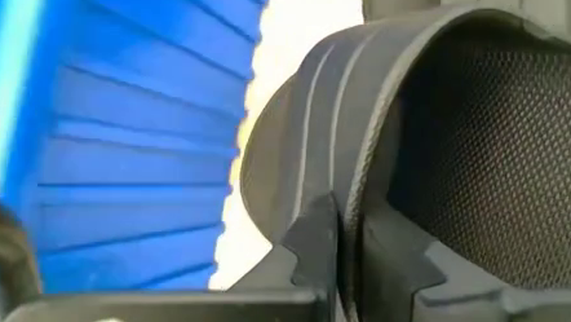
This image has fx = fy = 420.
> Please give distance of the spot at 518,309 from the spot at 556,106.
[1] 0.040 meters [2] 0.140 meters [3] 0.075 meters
2
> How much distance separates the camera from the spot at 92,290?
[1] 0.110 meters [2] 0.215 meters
2
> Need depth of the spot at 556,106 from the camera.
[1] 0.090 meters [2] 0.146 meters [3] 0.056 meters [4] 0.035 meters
2
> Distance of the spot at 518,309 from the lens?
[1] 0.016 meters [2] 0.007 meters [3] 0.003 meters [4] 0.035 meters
4
